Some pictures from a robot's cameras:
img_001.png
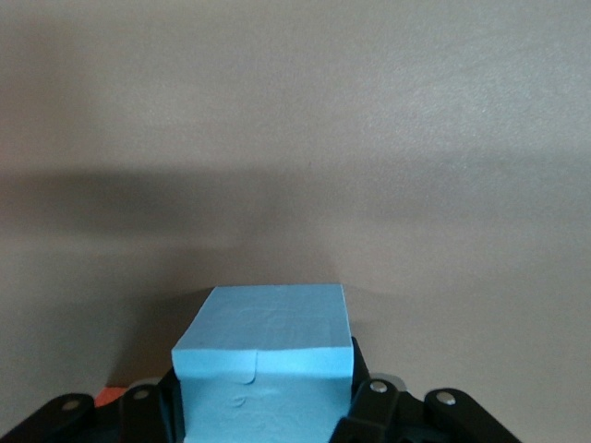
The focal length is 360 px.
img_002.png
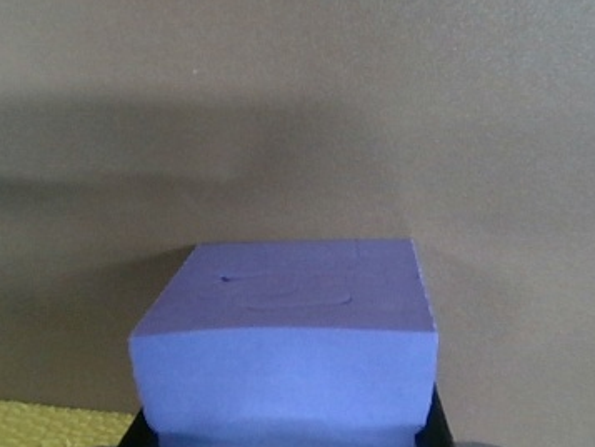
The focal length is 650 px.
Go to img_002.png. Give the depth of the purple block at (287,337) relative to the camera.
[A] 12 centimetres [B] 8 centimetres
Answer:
[A] 12 centimetres
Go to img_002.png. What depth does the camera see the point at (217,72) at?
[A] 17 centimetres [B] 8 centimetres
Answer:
[A] 17 centimetres
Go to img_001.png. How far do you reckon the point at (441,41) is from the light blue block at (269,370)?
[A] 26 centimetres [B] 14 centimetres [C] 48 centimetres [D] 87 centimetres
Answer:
[B] 14 centimetres
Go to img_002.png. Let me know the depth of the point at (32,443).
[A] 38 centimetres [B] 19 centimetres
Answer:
[B] 19 centimetres
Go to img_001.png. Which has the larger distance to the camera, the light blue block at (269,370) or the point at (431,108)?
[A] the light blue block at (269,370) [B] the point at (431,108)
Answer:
[B] the point at (431,108)
